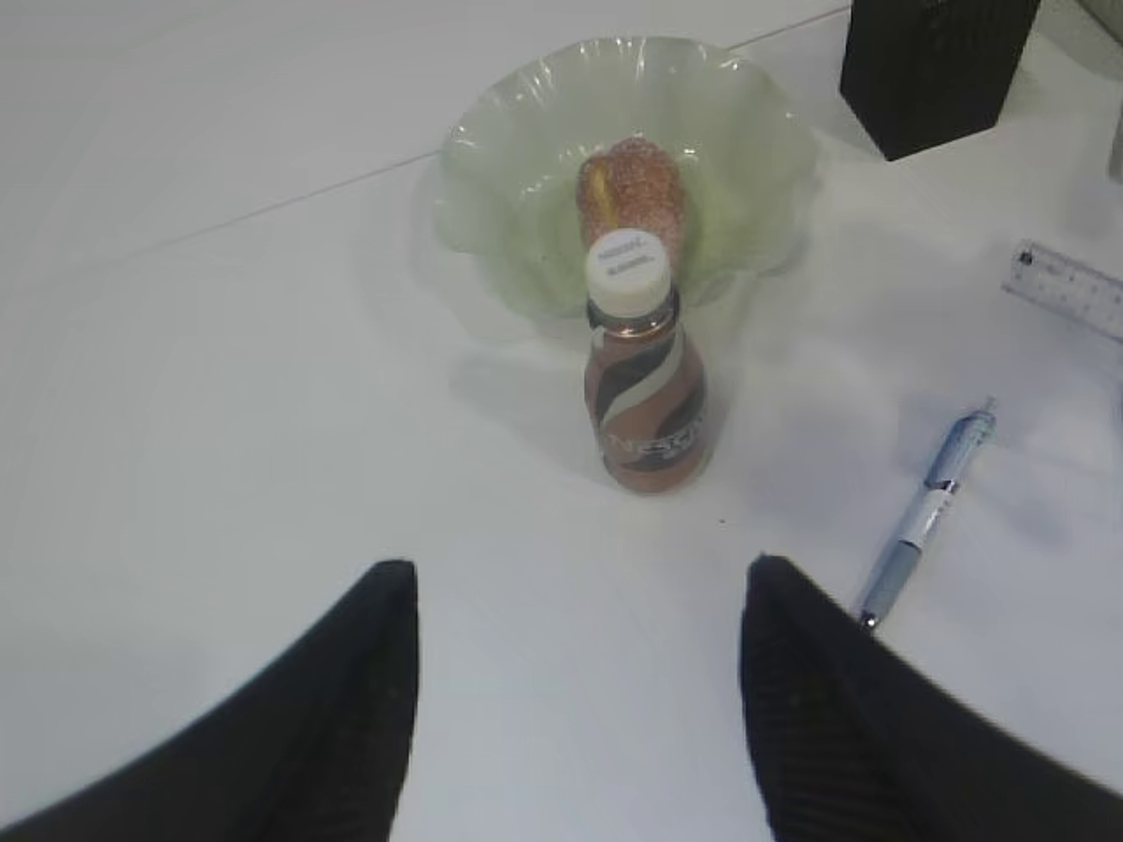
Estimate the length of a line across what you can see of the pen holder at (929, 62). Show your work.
Real span ≈ 9.7 cm
Opposite edges: (841, 80), (1011, 80)
Apparent span = 1011 − 841 = 170 px
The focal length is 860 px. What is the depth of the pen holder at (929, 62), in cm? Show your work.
Distance from the camera = focal length × real span / apparent span = 860 × 9.7 / 170 = 49.1 cm
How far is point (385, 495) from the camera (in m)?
0.47
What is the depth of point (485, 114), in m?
0.53
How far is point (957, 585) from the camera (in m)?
0.40
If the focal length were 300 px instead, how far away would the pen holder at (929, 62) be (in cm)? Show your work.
Distance from the camera = focal length × real span / apparent span = 300 × 9.7 / 170 = 17.1 cm
